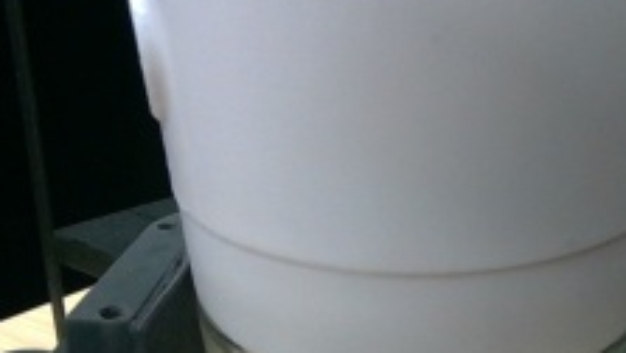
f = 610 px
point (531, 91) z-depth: 5.0 centimeters
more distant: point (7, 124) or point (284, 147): point (7, 124)
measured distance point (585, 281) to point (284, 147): 3.4 centimeters
